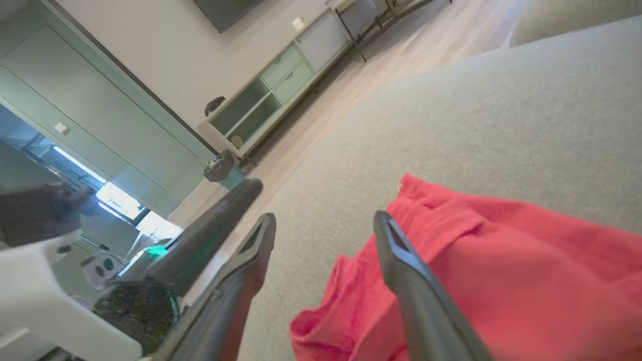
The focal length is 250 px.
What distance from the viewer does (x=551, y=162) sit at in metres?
0.16

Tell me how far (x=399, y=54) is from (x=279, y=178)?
1.18m

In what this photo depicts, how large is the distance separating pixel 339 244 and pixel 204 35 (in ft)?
8.23

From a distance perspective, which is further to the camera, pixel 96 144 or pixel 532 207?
pixel 96 144

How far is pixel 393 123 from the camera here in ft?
1.11

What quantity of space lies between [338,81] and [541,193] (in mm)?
2291

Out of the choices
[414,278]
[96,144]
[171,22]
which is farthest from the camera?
[96,144]

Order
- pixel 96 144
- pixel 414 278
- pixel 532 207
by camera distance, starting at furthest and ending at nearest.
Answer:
1. pixel 96 144
2. pixel 532 207
3. pixel 414 278

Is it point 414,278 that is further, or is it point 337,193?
point 337,193

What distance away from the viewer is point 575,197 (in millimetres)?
137

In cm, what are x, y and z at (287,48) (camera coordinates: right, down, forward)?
(-28.7, -128.6, 207.3)

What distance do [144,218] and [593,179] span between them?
11.299 ft

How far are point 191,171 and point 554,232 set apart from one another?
3.10 meters

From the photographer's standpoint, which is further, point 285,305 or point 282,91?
point 282,91

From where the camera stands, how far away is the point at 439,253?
0.354 feet

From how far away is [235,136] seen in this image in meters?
2.17

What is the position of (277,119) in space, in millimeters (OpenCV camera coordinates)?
(-387, -708, 2150)

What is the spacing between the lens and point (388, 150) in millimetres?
297

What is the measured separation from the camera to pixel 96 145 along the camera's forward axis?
231.6cm

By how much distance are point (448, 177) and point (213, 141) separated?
2.23 metres

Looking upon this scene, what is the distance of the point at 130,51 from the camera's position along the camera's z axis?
6.110ft

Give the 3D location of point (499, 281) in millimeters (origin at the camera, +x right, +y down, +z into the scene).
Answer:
(70, 32, 96)

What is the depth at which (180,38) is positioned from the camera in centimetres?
197.9
